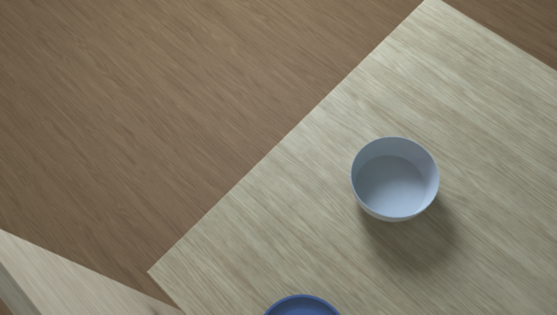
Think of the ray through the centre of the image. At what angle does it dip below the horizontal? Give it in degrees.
66
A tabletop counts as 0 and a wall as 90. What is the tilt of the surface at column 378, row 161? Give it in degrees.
0
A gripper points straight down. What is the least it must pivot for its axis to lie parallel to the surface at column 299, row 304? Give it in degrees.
74
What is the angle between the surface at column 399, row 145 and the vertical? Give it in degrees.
9
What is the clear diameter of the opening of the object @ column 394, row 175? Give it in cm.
17
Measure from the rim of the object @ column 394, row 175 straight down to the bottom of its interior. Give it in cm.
7
